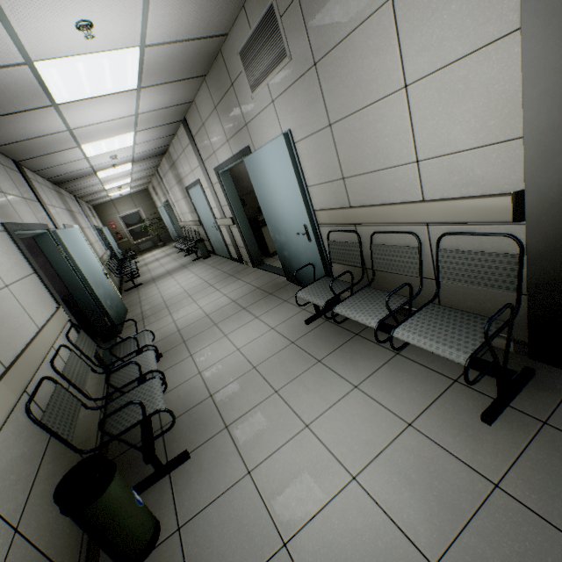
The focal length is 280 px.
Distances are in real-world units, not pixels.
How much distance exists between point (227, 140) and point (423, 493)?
482 cm

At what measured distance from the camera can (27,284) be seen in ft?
9.11

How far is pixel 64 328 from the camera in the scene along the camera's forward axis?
121 inches

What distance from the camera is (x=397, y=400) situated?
2025 millimetres

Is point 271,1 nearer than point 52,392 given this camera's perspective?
No

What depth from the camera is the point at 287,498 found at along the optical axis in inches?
66.0

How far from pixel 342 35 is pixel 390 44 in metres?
0.45

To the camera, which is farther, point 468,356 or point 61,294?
point 61,294

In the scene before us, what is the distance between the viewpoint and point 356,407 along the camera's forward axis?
208 centimetres

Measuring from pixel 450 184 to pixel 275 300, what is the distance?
9.36 ft

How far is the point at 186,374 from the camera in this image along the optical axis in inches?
128

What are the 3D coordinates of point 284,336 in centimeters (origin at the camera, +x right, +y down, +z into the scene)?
(5, 65, 329)

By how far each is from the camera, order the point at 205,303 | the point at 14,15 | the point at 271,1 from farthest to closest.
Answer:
the point at 205,303, the point at 271,1, the point at 14,15

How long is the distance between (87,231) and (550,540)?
1047 centimetres

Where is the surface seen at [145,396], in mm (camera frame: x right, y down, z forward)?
(-1108, 943, 2295)

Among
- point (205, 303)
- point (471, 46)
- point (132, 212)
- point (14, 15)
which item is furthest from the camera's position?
point (132, 212)

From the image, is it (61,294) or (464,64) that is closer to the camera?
(464,64)

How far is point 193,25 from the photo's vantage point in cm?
280

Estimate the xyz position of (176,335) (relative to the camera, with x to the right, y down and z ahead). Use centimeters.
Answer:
(-163, 85, 435)

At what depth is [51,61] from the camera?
2.58m

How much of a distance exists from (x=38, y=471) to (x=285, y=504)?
1.46 metres

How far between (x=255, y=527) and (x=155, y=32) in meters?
4.09

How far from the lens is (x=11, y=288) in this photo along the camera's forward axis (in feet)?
8.02
